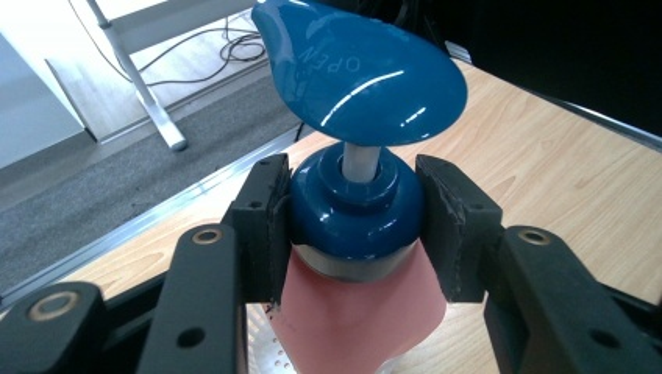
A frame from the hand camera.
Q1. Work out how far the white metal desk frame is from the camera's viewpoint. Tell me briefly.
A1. The distance between the lens and the white metal desk frame is 1.358 m.

